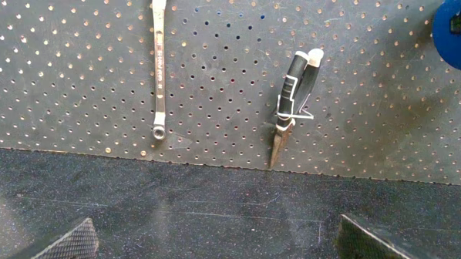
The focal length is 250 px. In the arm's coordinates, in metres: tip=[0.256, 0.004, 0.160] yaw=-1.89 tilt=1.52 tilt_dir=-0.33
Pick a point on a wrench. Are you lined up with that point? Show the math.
Wrench: pixel (158, 73)
Where the gripper would land, going straight down: below the image
Offset right in the image ≈ -0.072 m
Offset up in the image ≈ 0.247 m
Image right, in the arm's axes = (cos(yaw), sin(yaw)) = (cos(-1.89), sin(-1.89)) = (-0.314, -0.949)
Image up, in the arm's axes = (-sin(yaw), cos(yaw)) = (0.949, -0.314)
Move = offset right · image right + offset up · image up = -0.072 · (-0.314, -0.949) + 0.247 · (0.949, -0.314) = (0.257, -0.009) m
Target = tip + move = (0.256, 0.004) + (0.257, -0.009) = (0.513, -0.005) m
Length of the move = √(0.257² + (-0.009)²) = 0.257 m
Lined up (within 0.02 m)? 0.257 ≥ 0.02, so no
